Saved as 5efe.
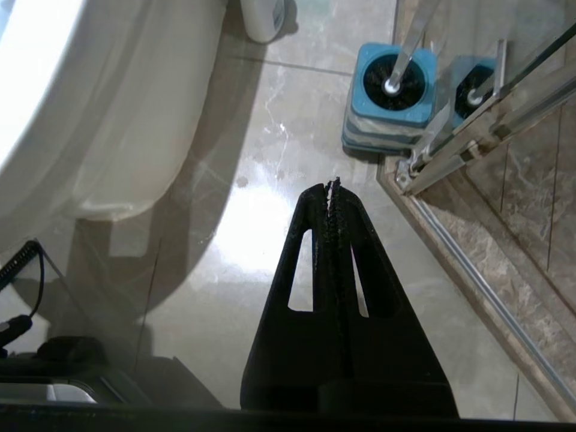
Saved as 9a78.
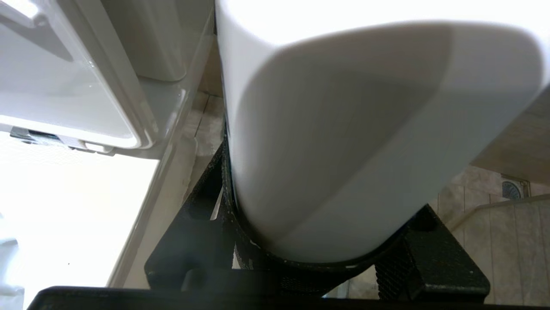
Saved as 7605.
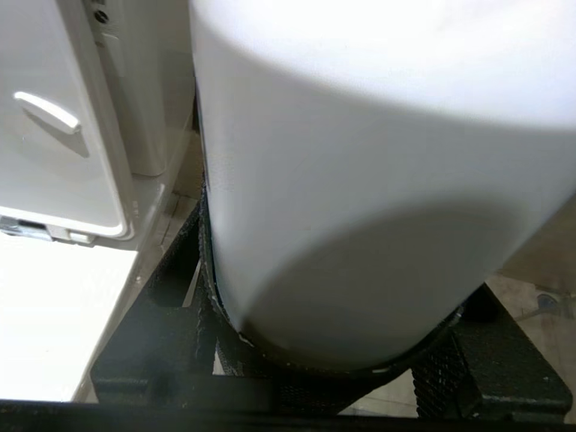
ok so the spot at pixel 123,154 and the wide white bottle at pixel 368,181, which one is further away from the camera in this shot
the spot at pixel 123,154
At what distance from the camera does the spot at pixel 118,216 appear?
roughly 38.2 centimeters
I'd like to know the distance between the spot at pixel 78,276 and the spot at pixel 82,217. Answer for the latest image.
roughly 6.9 centimeters
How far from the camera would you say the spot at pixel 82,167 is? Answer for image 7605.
roughly 33.7 centimeters
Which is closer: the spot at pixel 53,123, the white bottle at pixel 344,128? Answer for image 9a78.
the white bottle at pixel 344,128
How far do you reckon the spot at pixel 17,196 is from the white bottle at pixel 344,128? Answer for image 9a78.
roughly 37.1 centimeters
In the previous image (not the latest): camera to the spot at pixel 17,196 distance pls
roughly 28.6 centimeters
